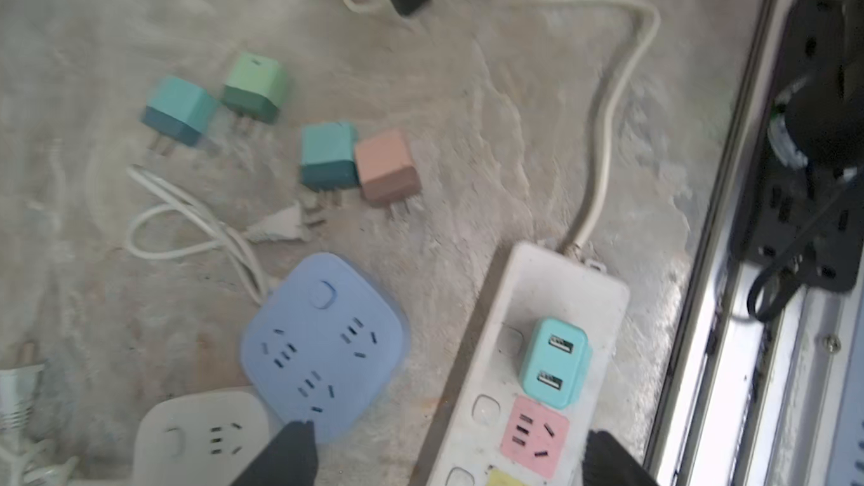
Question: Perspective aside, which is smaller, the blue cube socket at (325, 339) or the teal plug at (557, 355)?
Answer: the teal plug

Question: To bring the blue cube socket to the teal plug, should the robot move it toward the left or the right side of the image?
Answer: right

